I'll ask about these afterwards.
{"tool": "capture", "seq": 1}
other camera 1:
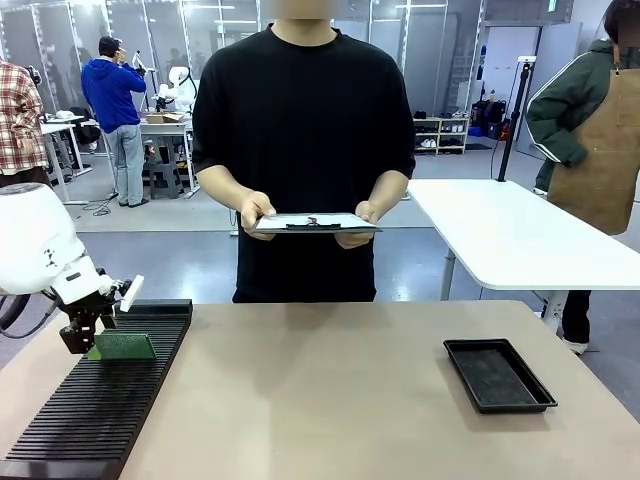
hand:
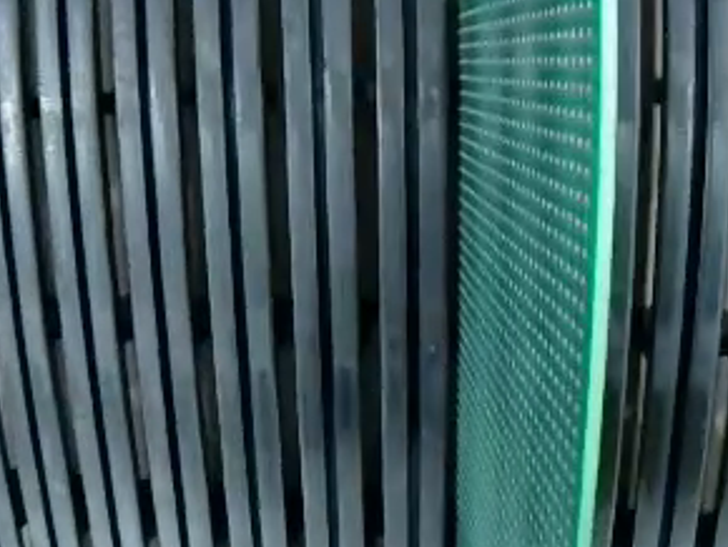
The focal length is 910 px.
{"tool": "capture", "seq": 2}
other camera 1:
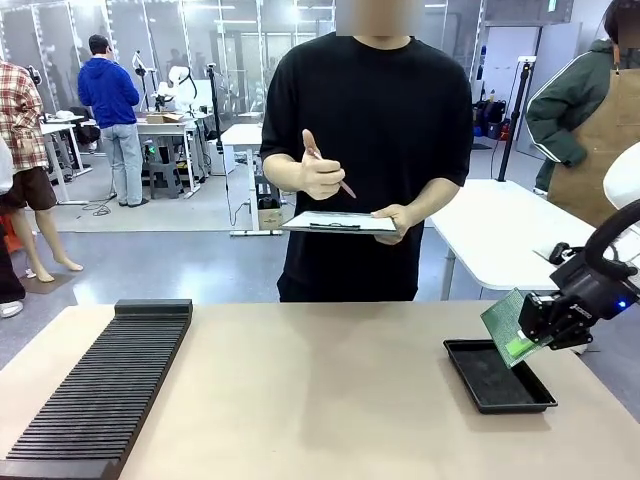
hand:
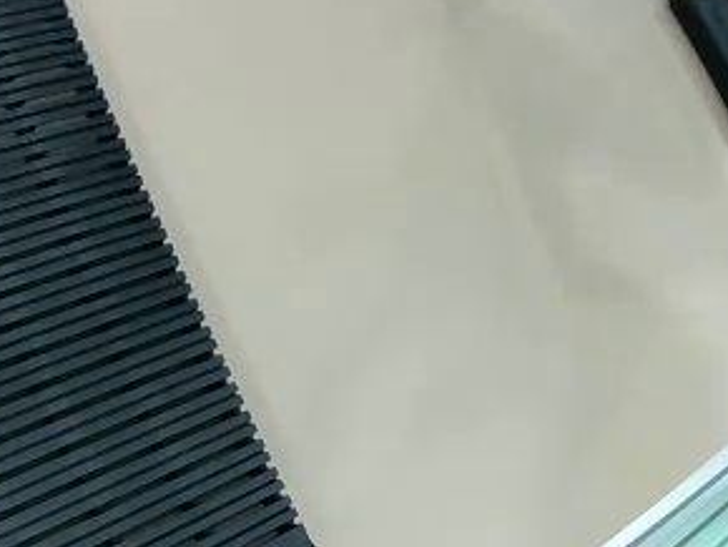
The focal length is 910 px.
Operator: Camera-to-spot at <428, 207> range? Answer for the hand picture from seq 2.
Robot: 579 mm
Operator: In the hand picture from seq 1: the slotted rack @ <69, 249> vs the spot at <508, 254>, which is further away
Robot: the slotted rack @ <69, 249>
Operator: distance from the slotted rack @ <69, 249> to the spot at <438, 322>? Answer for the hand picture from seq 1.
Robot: 69 mm
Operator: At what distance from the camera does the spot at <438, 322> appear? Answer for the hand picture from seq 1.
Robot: 158 mm
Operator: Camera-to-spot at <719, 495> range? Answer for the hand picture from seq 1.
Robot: 162 mm
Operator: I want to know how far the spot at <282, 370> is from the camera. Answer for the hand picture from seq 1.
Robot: 168 mm
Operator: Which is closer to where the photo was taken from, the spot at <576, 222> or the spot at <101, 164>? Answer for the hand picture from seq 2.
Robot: the spot at <101, 164>
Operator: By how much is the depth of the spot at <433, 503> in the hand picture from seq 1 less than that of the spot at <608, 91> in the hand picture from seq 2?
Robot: 555 mm
